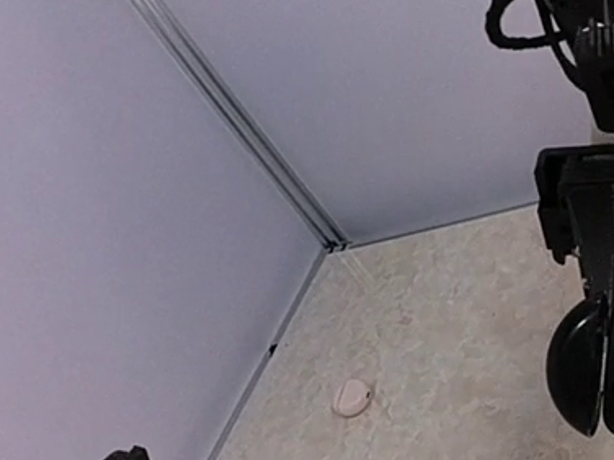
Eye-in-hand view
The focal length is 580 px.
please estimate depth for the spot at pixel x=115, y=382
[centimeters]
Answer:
72.5
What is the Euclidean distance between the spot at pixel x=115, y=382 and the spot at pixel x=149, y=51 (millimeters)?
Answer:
499
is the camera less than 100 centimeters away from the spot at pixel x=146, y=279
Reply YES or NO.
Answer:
YES
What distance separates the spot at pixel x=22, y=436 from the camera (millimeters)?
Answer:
618
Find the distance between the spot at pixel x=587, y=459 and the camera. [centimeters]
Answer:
42.6
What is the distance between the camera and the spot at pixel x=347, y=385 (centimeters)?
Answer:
70.5
